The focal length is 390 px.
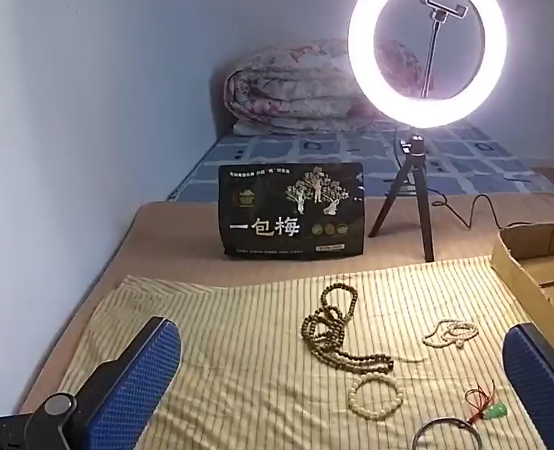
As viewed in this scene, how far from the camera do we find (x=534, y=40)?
1.479 metres

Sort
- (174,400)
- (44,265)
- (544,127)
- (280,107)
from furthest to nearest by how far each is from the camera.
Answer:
(544,127)
(280,107)
(44,265)
(174,400)

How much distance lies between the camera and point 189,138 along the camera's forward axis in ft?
3.681

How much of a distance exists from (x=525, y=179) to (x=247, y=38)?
1.348m

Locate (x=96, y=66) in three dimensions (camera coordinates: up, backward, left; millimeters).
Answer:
(271, -597, 328)

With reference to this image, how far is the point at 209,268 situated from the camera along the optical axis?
63.1cm

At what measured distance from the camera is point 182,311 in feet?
1.741

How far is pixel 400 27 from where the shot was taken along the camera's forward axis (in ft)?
5.184

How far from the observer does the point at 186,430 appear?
36.1 centimetres

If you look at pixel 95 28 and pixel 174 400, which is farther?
pixel 95 28

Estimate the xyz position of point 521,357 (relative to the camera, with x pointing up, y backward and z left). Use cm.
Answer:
(-3.7, -8.6, -6.5)

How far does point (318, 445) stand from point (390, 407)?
0.085 meters

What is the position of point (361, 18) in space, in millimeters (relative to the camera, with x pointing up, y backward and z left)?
(269, -448, -102)

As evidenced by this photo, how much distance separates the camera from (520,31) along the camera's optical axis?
1.474 metres

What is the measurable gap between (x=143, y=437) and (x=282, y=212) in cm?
39.4

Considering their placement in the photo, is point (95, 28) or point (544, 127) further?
point (544, 127)

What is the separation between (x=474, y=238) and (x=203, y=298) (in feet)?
1.572

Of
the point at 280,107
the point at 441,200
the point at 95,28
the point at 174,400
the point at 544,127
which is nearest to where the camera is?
the point at 174,400

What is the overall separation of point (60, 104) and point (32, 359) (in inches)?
14.45

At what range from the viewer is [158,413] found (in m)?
0.381

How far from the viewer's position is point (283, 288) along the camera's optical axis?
0.565 meters

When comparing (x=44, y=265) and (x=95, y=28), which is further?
(x=95, y=28)

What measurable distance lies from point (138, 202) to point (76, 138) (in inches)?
10.21
